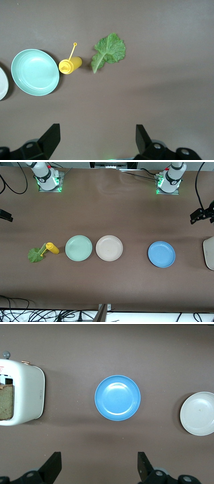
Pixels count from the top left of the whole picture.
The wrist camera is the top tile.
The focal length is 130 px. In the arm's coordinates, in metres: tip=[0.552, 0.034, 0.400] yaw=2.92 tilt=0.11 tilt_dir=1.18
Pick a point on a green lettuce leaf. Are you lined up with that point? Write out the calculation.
Green lettuce leaf: at (109, 51)
Spot straight below the gripper: (106, 73)
Gap right in the picture: about 0.016 m
Gap up in the picture: about 0.093 m
Picture right, in the arm's axes = (cos(yaw), sin(yaw)) = (cos(2.92), sin(2.92)) = (-0.976, 0.220)
Picture up, in the arm's axes = (-sin(yaw), cos(yaw)) = (-0.220, -0.976)
Move = gap right * picture right + gap up * picture up = 0.016 * (-0.976, 0.220) + 0.093 * (-0.220, -0.976) = (-0.036, -0.087) m
New position = tip + move = (0.552, 0.034) + (-0.036, -0.087) = (0.516, -0.053) m
Distance to move = sqrt((-0.036)^2 + (-0.087)^2) = 0.094 m
Lined up (within 0.02 m)? 0.094 >= 0.02, so no
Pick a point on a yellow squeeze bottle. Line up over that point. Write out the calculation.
Yellow squeeze bottle: at (70, 65)
Spot straight below the gripper: (106, 73)
Gap right in the picture: about -0.106 m
Gap up in the picture: about 0.053 m
Picture right, in the arm's axes = (cos(yaw), sin(yaw)) = (cos(2.92), sin(2.92)) = (-0.976, 0.220)
Picture up, in the arm's axes = (-sin(yaw), cos(yaw)) = (-0.220, -0.976)
Move = gap right * picture right + gap up * picture up = -0.106 * (-0.976, 0.220) + 0.053 * (-0.220, -0.976) = (0.092, -0.075) m
New position = tip + move = (0.552, 0.034) + (0.092, -0.075) = (0.644, -0.041) m
Distance to move = sqrt(0.092^2 + (-0.075)^2) = 0.119 m
Lined up already (within 0.02 m)? 0.119 >= 0.02, so no
